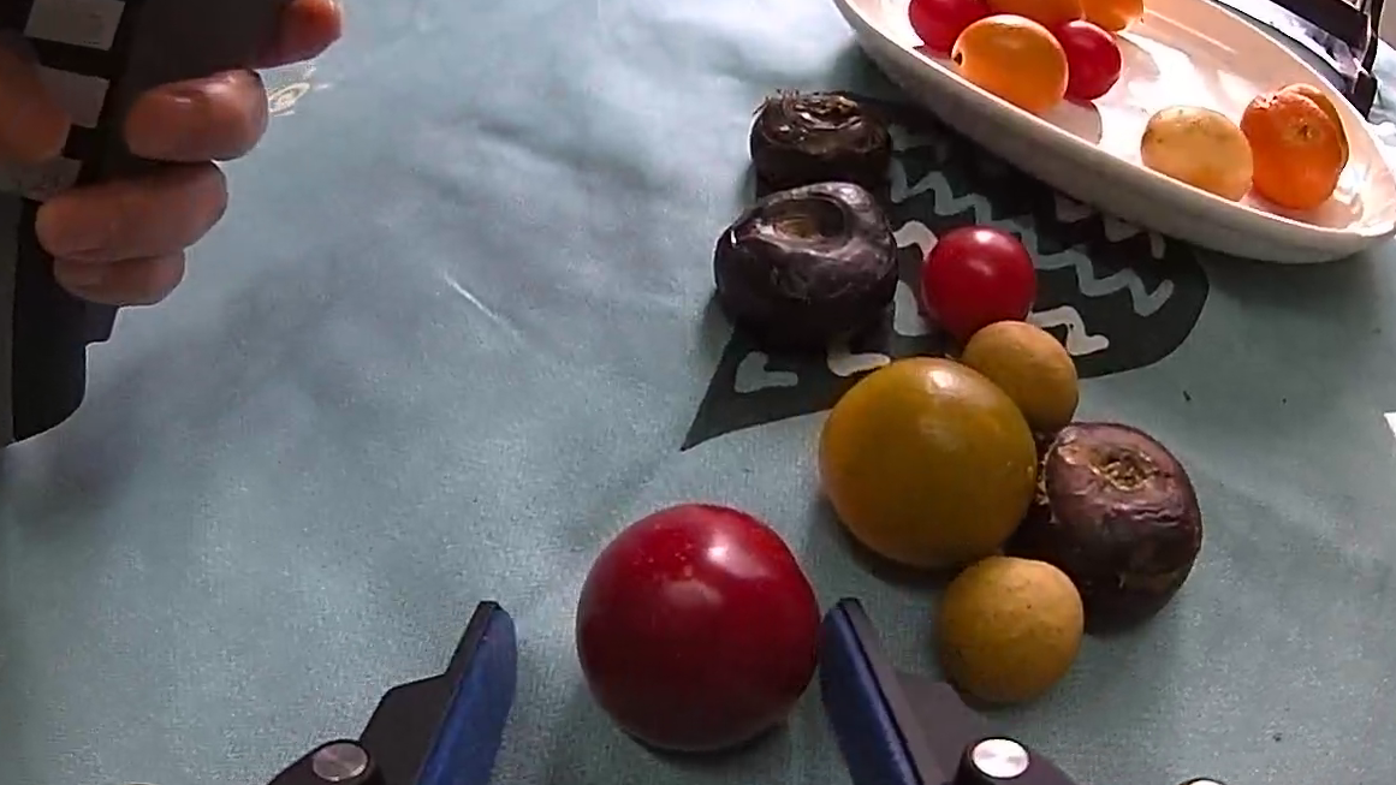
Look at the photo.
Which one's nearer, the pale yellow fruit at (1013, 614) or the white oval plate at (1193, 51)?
pale yellow fruit
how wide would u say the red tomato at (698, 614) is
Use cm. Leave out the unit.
3.7
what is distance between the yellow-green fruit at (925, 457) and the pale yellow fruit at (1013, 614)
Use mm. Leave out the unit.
30
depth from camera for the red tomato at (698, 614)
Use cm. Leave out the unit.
10.2
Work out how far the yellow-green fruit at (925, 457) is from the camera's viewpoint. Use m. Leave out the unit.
0.118
